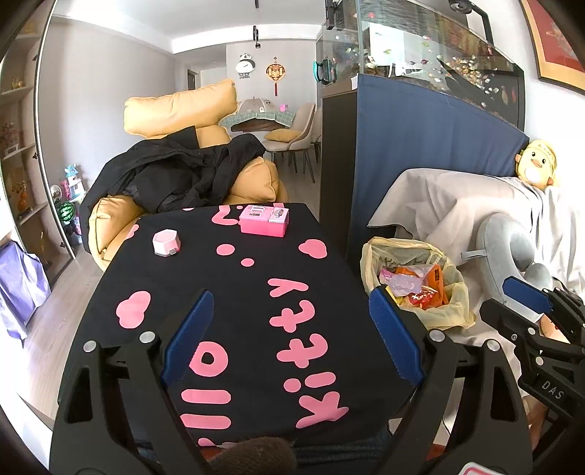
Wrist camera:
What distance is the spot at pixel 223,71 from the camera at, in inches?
172.5in
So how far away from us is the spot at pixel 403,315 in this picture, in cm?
8.3cm
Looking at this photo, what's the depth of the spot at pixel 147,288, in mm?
357mm
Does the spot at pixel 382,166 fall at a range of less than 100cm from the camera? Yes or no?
yes
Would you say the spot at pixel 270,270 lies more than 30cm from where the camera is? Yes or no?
yes
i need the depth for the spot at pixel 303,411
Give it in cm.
20.2cm
